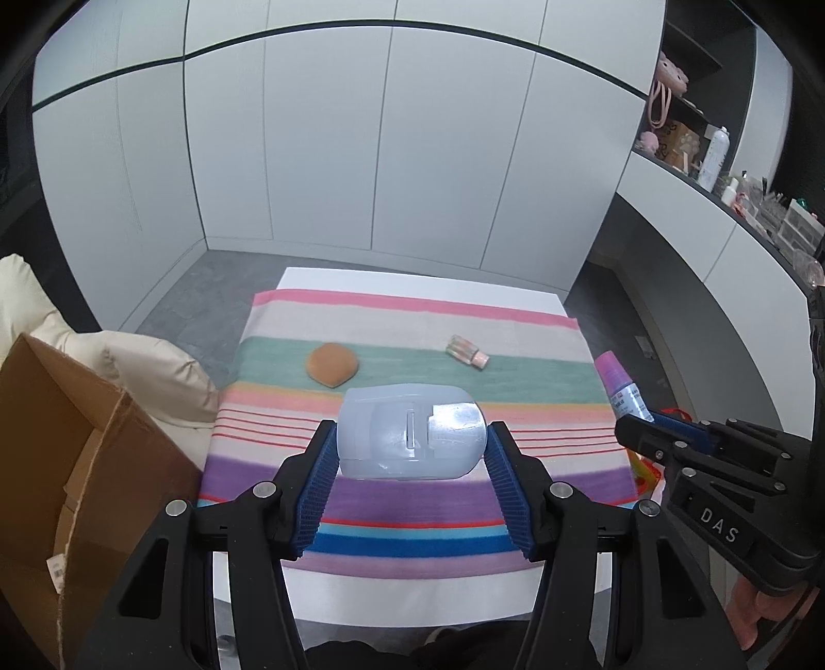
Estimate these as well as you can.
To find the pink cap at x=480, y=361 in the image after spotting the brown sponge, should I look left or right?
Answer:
Right.
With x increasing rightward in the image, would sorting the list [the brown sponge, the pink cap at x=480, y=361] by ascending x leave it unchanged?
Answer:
Yes.
